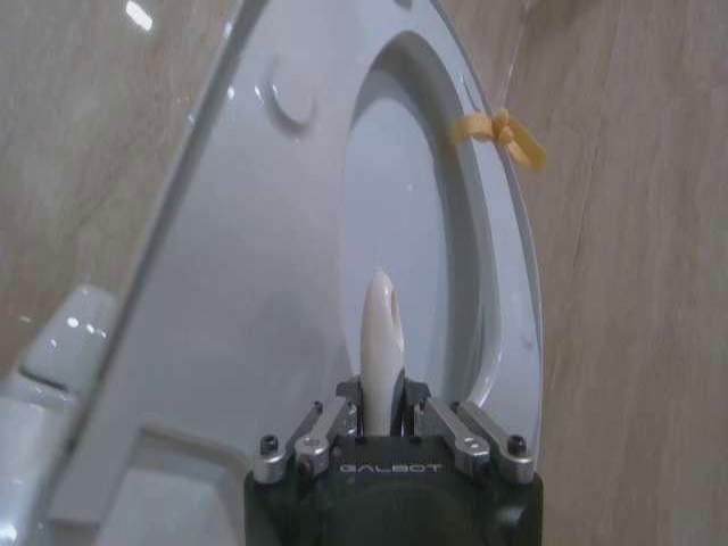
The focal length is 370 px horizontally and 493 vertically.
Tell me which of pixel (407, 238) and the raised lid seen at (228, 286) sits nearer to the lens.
The raised lid seen at (228, 286)
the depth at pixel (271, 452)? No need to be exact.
123 mm
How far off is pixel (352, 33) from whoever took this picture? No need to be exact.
312 mm
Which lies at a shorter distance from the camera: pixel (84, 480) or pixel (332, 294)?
Pixel (84, 480)
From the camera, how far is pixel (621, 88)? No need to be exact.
762 mm
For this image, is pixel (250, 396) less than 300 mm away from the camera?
Yes
